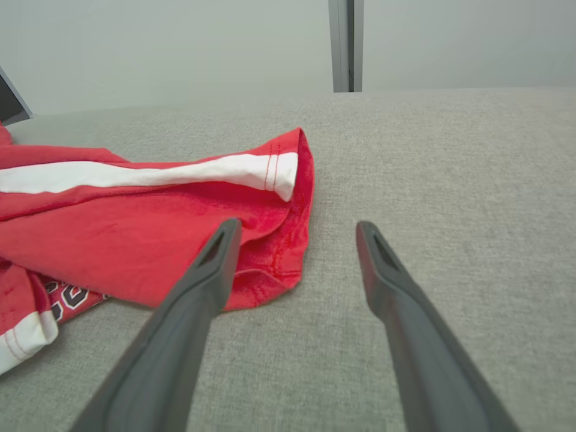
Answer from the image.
Q: camera to the shorts at (98,240) distance pls
A: approx. 0.164 m
Q: What's the spatial distance between pixel (141,201) and the shorts at (98,240)?
A: approx. 0.031 m
Q: What distance separates pixel (20,281) from the camera?
A: approx. 0.161 m
Q: Determine the distance from pixel (346,333) to pixel (429,206).
A: approx. 0.099 m
Q: Tell me the distance between pixel (20,281) and pixel (321,254).
A: approx. 0.166 m
